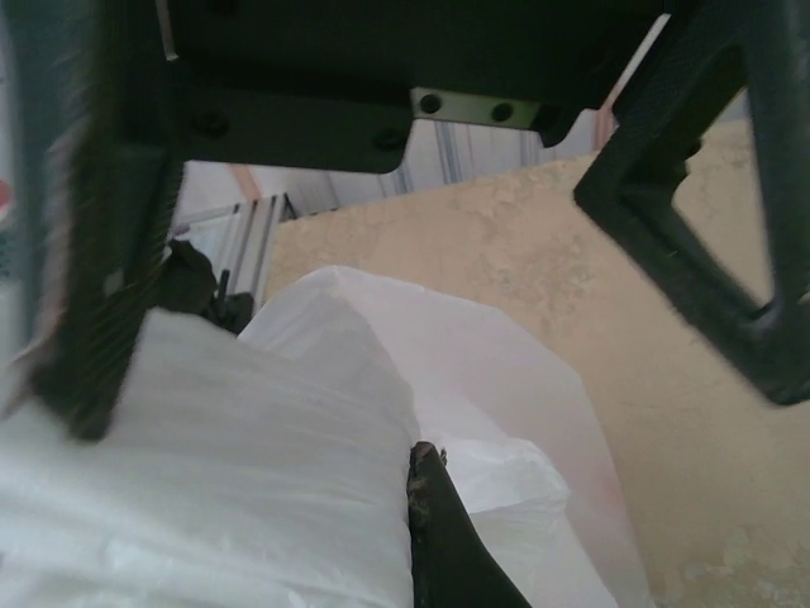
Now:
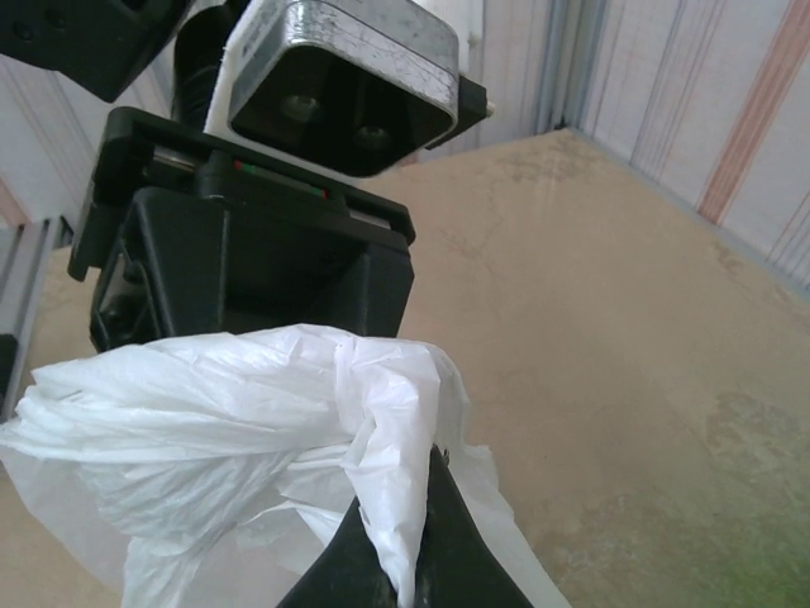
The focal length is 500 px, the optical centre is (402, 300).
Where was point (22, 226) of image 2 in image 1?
[255, 200]
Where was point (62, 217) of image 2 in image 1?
[285, 194]
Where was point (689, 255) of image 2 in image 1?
out of view
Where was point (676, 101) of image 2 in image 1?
out of view
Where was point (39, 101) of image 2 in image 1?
hidden
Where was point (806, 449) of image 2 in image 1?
out of view
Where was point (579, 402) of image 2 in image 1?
[801, 426]
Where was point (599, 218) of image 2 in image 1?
out of view
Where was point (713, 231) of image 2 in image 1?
out of view
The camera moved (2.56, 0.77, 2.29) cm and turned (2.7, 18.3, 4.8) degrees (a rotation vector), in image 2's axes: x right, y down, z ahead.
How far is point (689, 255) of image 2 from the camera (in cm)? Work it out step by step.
In image 1: out of view, so can't triangulate
Estimated depth ≈ 52.4 cm
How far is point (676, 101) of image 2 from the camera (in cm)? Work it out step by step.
In image 1: out of view, so can't triangulate
Estimated depth ≈ 59.3 cm
